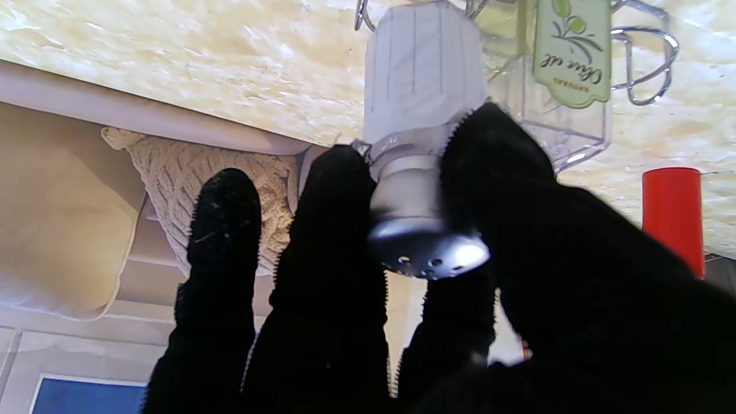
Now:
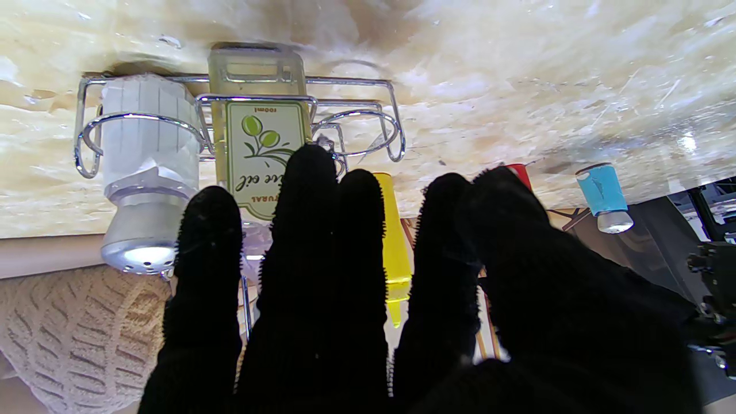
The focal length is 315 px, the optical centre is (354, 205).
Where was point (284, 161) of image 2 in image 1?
[588, 51]
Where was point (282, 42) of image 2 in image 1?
out of view
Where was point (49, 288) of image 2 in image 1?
[192, 156]
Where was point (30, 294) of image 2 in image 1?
[177, 156]
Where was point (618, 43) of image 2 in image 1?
out of view
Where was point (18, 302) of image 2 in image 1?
[167, 159]
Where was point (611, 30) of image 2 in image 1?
out of view
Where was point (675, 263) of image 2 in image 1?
out of view
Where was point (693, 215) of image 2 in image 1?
out of view
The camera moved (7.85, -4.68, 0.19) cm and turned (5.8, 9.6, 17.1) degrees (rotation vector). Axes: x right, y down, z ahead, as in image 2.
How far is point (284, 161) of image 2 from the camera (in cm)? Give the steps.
Match in image 1: (588, 51)
Lens distortion: small
Corrected for the turn = (588, 51) rotated by (-5.8, -9.6, -17.1) degrees = (465, 54)
Parallax in x = 465 - 284 = 181 px
Pixels from centre = 465 - 354 = 111 px
Depth = (focal length * move right - pixels from centre * move ahead) / parallax = (315 * 7.85 - 111 * 0.19) / 181 = (2472.75 - 21.09) / 181 = 2451.66 / 181 = 13.5 cm
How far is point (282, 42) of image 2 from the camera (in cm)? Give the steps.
Match in image 1: out of view, so can't triangulate
Estimated depth ≈ 15.5 cm
